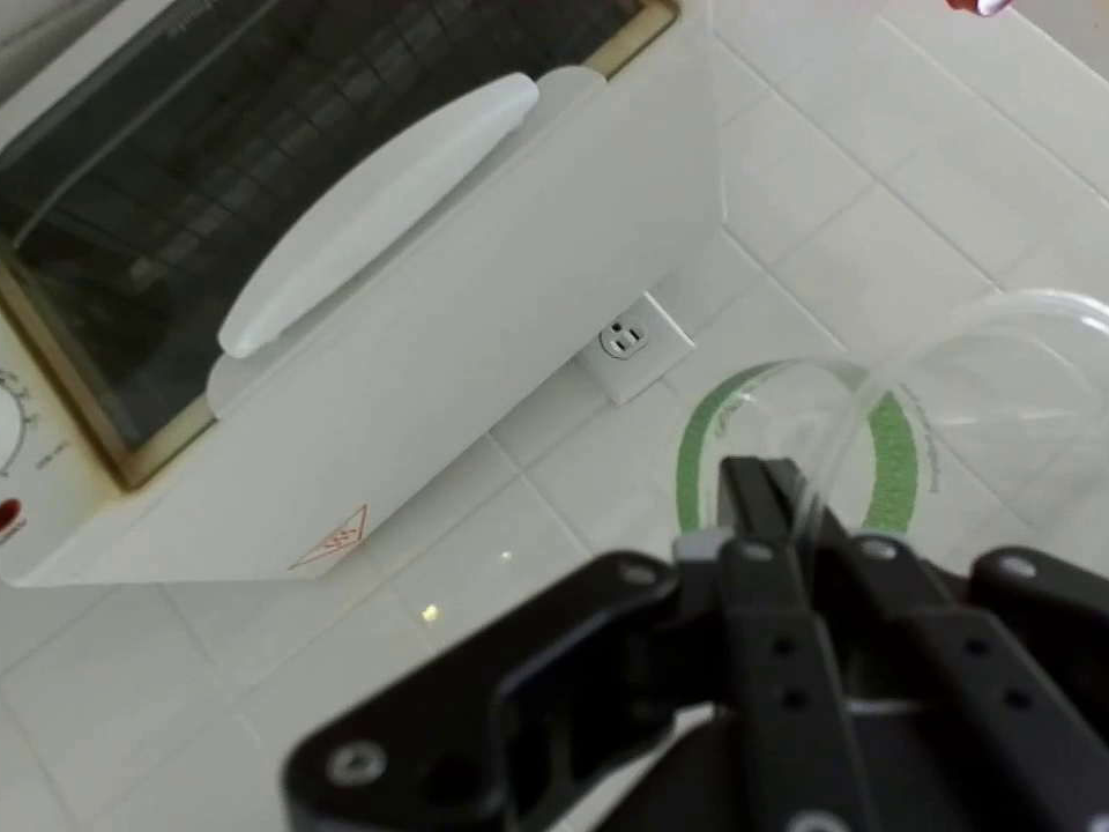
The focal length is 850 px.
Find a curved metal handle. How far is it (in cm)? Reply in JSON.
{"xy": [397, 183], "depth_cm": 28.7}
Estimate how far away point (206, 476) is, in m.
0.343
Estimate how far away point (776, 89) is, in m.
0.637
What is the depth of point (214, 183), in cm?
42.0
